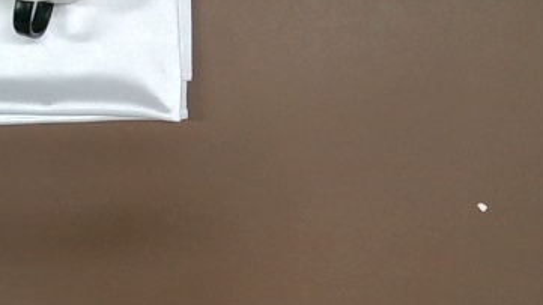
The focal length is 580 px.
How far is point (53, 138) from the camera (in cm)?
59.6
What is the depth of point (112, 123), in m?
0.593
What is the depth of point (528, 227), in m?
0.605
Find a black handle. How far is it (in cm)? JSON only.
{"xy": [32, 17], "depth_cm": 55.2}
